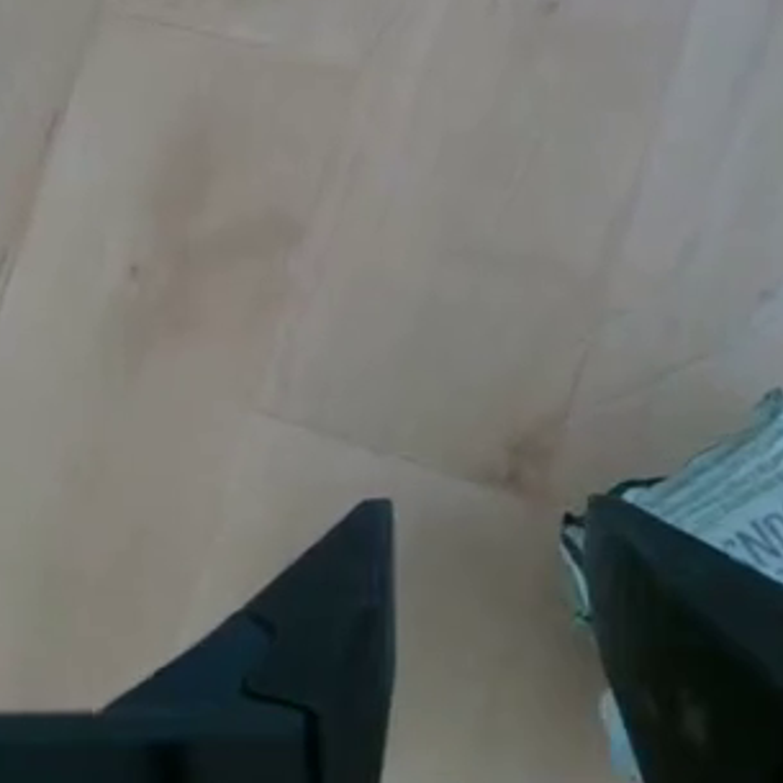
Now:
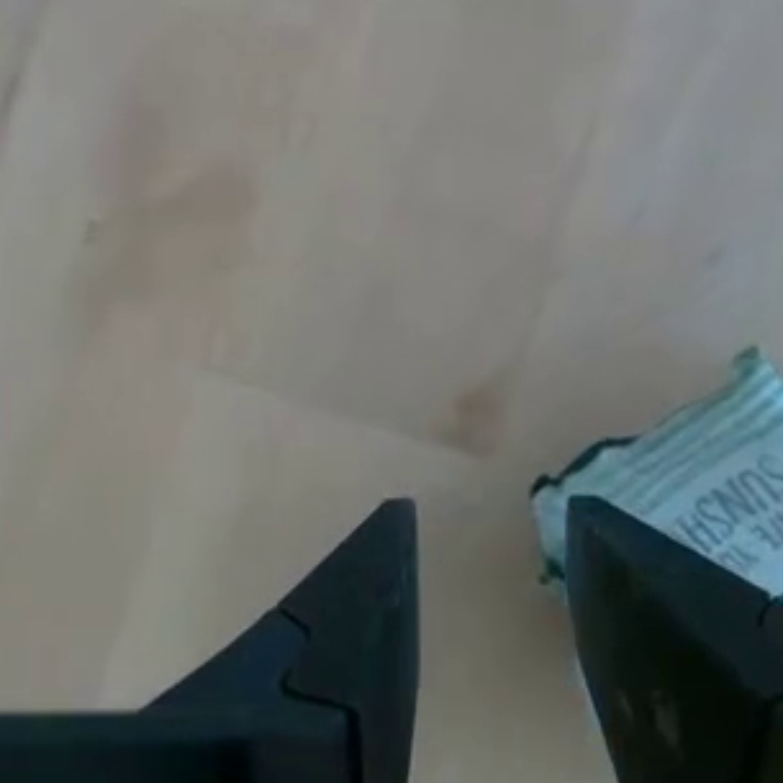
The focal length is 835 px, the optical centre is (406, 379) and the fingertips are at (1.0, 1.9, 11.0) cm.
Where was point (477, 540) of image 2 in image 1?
[515, 578]
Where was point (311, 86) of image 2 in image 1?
[357, 123]
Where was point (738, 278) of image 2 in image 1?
out of view
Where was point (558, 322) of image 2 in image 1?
[605, 364]
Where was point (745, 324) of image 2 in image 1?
out of view
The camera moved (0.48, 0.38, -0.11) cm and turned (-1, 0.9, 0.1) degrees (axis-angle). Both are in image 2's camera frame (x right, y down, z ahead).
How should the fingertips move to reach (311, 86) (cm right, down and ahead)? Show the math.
In image 1: (357, 123)
Lens distortion: small
With the camera's turn undone = (357, 123) rotated by (1, -0.9, -0.1) degrees = (343, 107)
Disparity in x = 343 - 311 = 32 px
Pixels from centre = 343 - 406 = -63 px
Depth = (focal length · move right - pixels from centre · move ahead) / disparity = (835 · 0.48 - (-63) · (-0.11)) / 32 = (400.8 - 6.93) / 32 = 393.87 / 32 = 12.3 cm
Right of the camera = (x - centre x) · depth / focal length = (311 - 406) · 12.3 / 835 = -1.4 cm
Down from the camera = (y - centre y) · depth / focal length = (86 - 379) · 12.3 / 835 = -4.3 cm
Offset = (right, down, depth) - fingertips = (-1.4, -4.3, 12.3) - (1.0, 1.9, 11.0) = (-2.4, -6.2, 1.3) cm
Between the fingers? no
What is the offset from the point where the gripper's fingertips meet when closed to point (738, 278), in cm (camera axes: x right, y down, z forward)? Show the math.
In image 1: out of view, so can't triangulate
Depth ≈ 11.6 cm
Right of the camera = (x - centre x) · depth / focal length = (738 - 406) · 11.6 / 835 = 4.6 cm
Down from the camera = (y - centre y) · depth / focal length = (278 - 379) · 11.6 / 835 = -1.4 cm
Offset = (right, down, depth) - fingertips = (4.6, -1.4, 11.6) - (1.0, 1.9, 11.0) = (3.6, -3.3, 0.6) cm
Between the fingers? no
